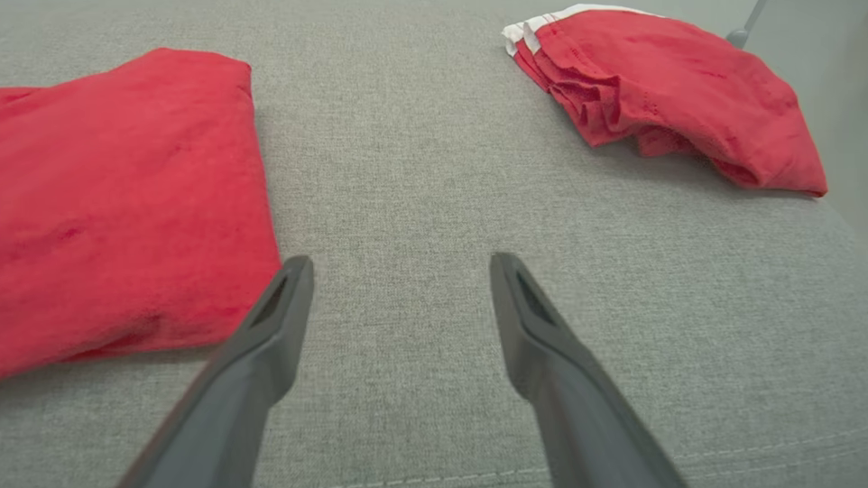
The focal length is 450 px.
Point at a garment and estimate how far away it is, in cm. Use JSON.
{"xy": [651, 81], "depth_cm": 22.8}
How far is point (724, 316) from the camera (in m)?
0.19
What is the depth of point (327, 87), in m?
0.28
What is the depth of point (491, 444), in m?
0.16
